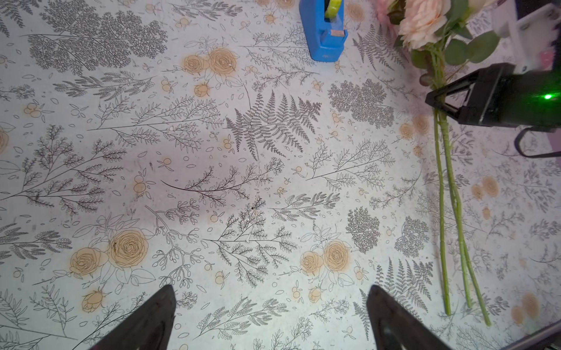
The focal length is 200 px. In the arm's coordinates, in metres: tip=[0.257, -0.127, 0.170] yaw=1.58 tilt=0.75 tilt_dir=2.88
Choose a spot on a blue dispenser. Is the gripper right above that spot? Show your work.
Blue dispenser: pixel (326, 33)
Where the gripper would land: (243, 257)
Error right in the image ≈ 0.109 m
Error up in the image ≈ 0.300 m
Image right, in the arm's axes = (cos(yaw), sin(yaw)) = (cos(1.58), sin(1.58)) = (-0.009, 1.000)
Image up, in the arm's axes = (-sin(yaw), cos(yaw)) = (-1.000, -0.009)
Move = error right × image right + error up × image up = 0.109 × (-0.009, 1.000) + 0.300 × (-1.000, -0.009) = (-0.301, 0.106) m
Target = tip + move = (0.257, -0.127) + (-0.301, 0.106) = (-0.044, -0.021) m
Distance to move = √((-0.301)² + 0.106²) = 0.319 m
Lined up (within 0.02 m)? 0.319 ≥ 0.02, so no
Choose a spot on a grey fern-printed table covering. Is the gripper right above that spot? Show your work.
Grey fern-printed table covering: pixel (213, 164)
Where the gripper would land: (243, 257)
Error right in the image ≈ -0.043 m
Error up in the image ≈ 0.107 m
Image right, in the arm's axes = (cos(yaw), sin(yaw)) = (cos(1.58), sin(1.58)) = (-0.009, 1.000)
Image up, in the arm's axes = (-sin(yaw), cos(yaw)) = (-1.000, -0.009)
Move = error right × image right + error up × image up = -0.043 × (-0.009, 1.000) + 0.107 × (-1.000, -0.009) = (-0.107, -0.044) m
Target = tip + move = (0.257, -0.127) + (-0.107, -0.044) = (0.150, -0.171) m
Distance to move = √((-0.107)² + (-0.044)²) = 0.116 m
Lined up (within 0.02 m)? 0.116 ≥ 0.02, so no
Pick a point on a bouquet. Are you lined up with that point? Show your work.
Bouquet: pixel (433, 32)
Where the gripper would land: (243, 257)
Error right in the image ≈ 0.254 m
Error up in the image ≈ 0.291 m
Image right, in the arm's axes = (cos(yaw), sin(yaw)) = (cos(1.58), sin(1.58)) = (-0.009, 1.000)
Image up, in the arm's axes = (-sin(yaw), cos(yaw)) = (-1.000, -0.009)
Move = error right × image right + error up × image up = 0.254 × (-0.009, 1.000) + 0.291 × (-1.000, -0.009) = (-0.293, 0.251) m
Target = tip + move = (0.257, -0.127) + (-0.293, 0.251) = (-0.036, 0.124) m
Distance to move = √((-0.293)² + 0.251²) = 0.386 m
Lined up (within 0.02 m)? 0.386 ≥ 0.02, so no
